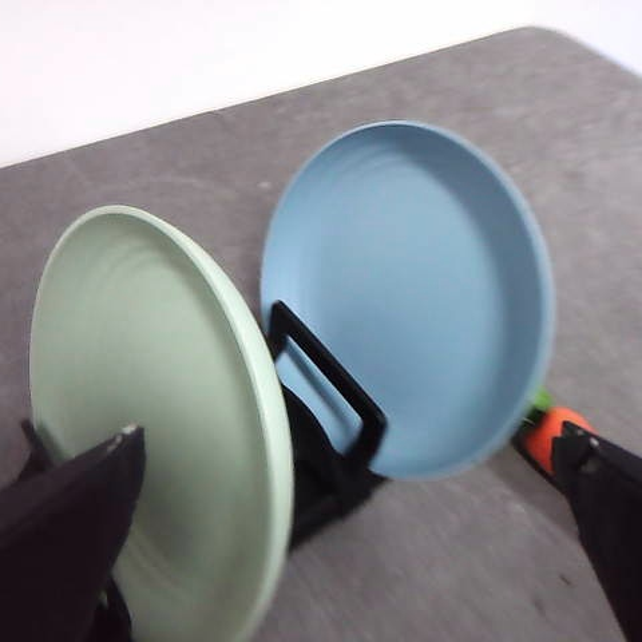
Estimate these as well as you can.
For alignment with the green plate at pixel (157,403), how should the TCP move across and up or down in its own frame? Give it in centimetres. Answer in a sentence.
To center the green plate at pixel (157,403) on the tool axis, the gripper moves 9.5 centimetres left and 6.9 centimetres down.
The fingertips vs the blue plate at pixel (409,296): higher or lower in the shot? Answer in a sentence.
The fingertips are lower in the shot.
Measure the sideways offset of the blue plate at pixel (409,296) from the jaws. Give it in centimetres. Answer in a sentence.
The left/right displacement of the blue plate at pixel (409,296) relative to the tool tip is 3.4 centimetres right.
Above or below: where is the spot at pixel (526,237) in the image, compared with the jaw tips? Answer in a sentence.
The spot at pixel (526,237) appears above the jaw tips in the image.
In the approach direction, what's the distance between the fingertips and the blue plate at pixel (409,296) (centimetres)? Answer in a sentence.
Looking down the gripper's axis, the fingertips are behind the blue plate at pixel (409,296) by 22.9 centimetres.
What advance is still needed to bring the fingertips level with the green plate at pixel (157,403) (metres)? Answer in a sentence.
In the gripper's forward direction, the gap from the tips to the green plate at pixel (157,403) measures 0.148 metres.
